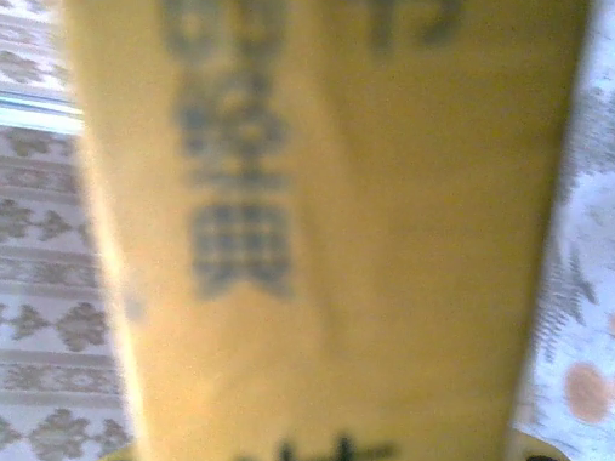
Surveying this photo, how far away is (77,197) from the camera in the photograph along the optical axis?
72.8 centimetres

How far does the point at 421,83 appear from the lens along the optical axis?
0.176 ft

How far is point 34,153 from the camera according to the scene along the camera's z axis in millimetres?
736

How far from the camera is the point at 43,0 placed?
0.564 meters

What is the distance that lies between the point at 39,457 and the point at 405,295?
703mm

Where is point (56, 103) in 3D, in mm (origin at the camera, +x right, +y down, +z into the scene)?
(-390, -197, 739)

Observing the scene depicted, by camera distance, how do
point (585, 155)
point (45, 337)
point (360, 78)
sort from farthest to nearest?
point (45, 337) → point (585, 155) → point (360, 78)

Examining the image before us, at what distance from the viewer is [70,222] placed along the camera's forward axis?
71.2 centimetres

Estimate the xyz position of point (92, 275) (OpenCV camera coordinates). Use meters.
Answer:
(-0.311, 0.066, 0.693)

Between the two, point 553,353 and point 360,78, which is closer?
point 360,78

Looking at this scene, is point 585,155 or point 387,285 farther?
point 585,155

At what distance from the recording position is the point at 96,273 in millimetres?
695

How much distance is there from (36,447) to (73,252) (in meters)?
0.258

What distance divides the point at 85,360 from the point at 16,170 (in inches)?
12.18

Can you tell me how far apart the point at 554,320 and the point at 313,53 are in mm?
367

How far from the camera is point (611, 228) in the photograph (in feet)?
1.023

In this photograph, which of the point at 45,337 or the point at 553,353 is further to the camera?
the point at 45,337

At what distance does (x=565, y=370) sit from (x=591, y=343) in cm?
3.2

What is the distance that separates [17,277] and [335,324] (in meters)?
0.736

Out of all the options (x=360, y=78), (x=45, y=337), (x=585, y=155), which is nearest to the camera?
(x=360, y=78)

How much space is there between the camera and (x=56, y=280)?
68.0 cm

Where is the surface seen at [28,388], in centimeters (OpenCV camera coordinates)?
(-36.5, 20.7, 62.7)

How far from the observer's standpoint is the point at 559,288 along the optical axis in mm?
355
